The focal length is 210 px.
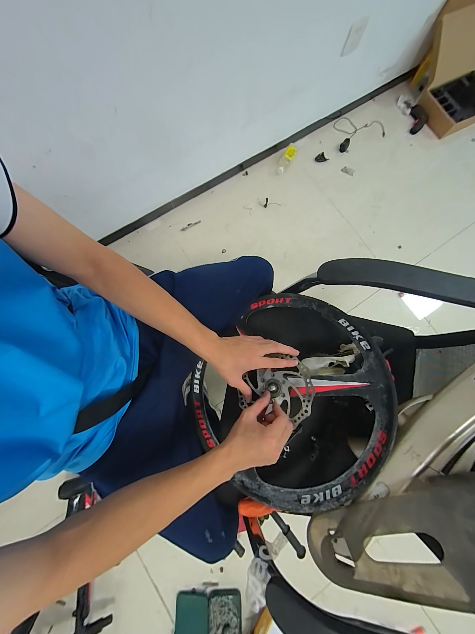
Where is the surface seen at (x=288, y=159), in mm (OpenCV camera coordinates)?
(268, -828, 1083)

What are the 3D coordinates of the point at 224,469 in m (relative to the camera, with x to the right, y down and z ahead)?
(-0.021, 0.238, 0.322)

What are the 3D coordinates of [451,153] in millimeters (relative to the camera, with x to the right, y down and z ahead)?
(1196, -915, 1150)

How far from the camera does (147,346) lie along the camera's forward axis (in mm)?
437

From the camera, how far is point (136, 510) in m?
0.27

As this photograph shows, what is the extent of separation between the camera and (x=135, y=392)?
1.376 ft

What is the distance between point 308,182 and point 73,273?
1.21 meters

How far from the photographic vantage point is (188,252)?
1048mm

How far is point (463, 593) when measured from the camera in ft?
0.90

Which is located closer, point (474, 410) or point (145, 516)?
point (145, 516)

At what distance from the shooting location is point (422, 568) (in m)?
0.30

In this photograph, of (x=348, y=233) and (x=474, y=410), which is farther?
(x=348, y=233)

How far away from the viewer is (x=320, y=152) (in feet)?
3.67

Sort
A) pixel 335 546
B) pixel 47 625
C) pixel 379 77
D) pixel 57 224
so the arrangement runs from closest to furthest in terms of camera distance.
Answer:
1. pixel 57 224
2. pixel 335 546
3. pixel 47 625
4. pixel 379 77

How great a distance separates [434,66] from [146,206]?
172.9 centimetres

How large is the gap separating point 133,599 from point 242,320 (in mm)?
1207

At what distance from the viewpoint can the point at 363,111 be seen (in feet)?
3.91

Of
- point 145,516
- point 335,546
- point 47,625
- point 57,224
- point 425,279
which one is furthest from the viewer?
point 47,625

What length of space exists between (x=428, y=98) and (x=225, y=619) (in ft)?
8.51

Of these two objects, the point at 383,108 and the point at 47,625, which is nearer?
the point at 47,625

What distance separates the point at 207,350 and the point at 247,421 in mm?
141

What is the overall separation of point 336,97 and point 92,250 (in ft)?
4.88

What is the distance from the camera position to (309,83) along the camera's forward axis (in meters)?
0.97
